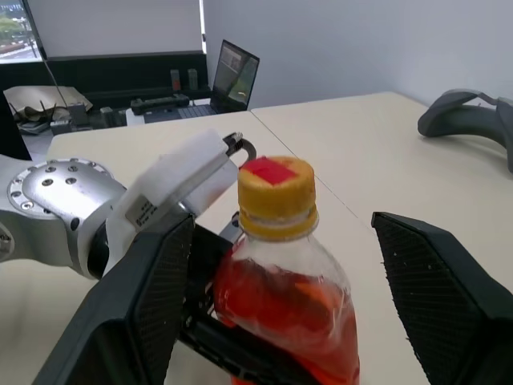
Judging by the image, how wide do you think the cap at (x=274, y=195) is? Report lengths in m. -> ~0.026 meters.
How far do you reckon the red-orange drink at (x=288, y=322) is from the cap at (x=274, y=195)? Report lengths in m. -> ~0.053 meters.
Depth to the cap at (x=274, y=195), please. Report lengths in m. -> ~0.100 meters.
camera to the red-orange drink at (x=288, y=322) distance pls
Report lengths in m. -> ~0.120 meters.
